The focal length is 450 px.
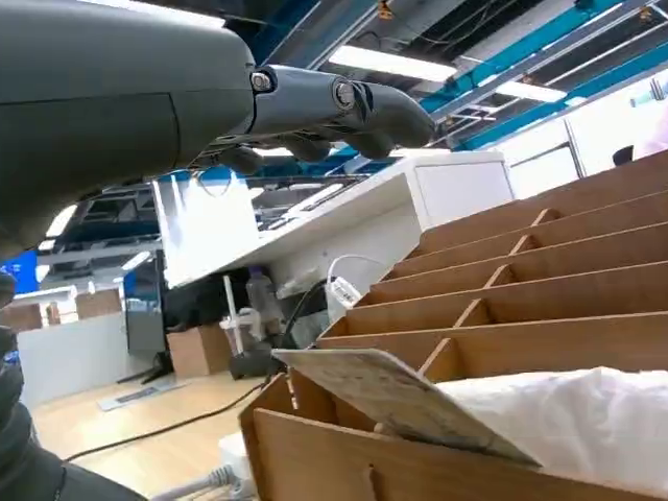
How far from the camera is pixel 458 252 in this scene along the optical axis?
25.3 centimetres

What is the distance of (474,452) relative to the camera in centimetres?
11.7

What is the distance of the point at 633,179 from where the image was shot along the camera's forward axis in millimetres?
208

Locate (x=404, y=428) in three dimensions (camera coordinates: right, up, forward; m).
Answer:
(0.021, -0.053, 0.133)

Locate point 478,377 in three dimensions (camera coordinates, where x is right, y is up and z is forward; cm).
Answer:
(5.4, -4.7, 16.8)

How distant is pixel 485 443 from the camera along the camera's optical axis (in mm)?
109

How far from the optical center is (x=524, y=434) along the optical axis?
13.0 cm

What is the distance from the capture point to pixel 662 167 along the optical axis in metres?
0.20

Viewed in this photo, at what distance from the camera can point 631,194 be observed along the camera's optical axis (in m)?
0.21

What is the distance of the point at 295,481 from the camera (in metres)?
0.19

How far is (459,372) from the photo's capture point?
0.572ft
